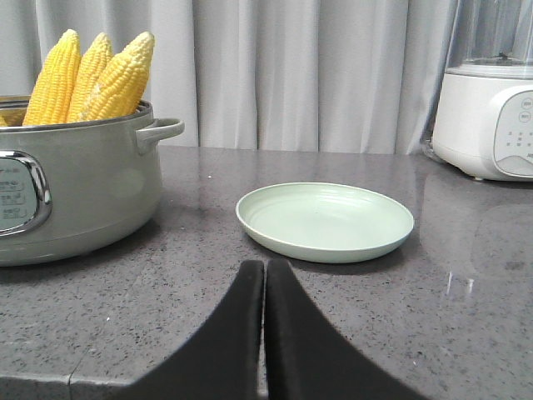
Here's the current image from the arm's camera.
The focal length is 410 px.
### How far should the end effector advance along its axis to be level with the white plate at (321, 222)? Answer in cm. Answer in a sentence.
Projected onto the approach axis, the distance from the fingertips to the white plate at (321, 222) comes to 33.5 cm.

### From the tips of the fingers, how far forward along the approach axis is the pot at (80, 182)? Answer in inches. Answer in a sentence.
The forward distance from the fingertips along the approach axis to the pot at (80, 182) is 9.5 in.

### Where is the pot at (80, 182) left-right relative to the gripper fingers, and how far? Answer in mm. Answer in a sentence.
Centering the tool tip on the pot at (80, 182) calls for a sideways translation of 161 mm to the left.

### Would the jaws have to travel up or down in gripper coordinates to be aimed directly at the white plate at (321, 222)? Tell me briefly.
The gripper should go down.

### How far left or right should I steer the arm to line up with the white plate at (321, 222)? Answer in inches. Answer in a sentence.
For the fingers to line up with the white plate at (321, 222), the hand should shift 2.6 in to the right.

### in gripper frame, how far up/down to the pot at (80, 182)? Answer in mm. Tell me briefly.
You'd move 56 mm down.

